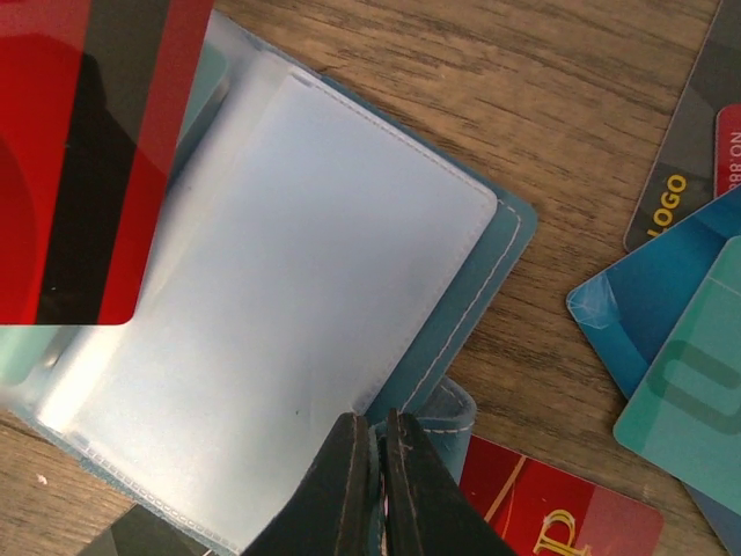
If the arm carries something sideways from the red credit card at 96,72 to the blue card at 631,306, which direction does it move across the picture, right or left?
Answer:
right
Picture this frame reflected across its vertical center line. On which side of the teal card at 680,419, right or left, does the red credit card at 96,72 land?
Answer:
right
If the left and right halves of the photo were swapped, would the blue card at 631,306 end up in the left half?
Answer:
yes
